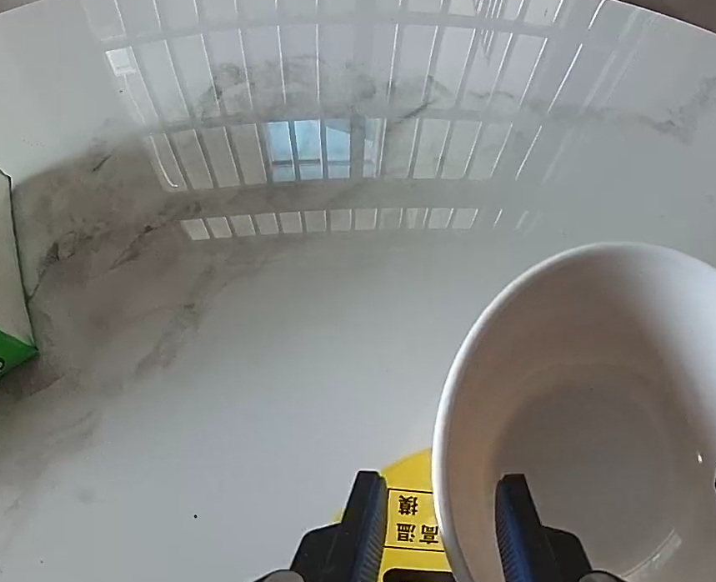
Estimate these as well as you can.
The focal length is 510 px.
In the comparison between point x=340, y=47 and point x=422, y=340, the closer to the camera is point x=422, y=340.
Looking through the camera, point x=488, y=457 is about 14 centimeters away.
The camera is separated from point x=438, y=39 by 24 centimeters.
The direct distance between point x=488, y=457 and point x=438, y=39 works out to 21 centimeters.
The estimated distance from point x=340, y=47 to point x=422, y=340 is 16 centimeters.
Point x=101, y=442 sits 16 centimeters from the camera.
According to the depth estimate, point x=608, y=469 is 14 centimeters from the camera.
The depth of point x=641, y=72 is 24 centimeters.
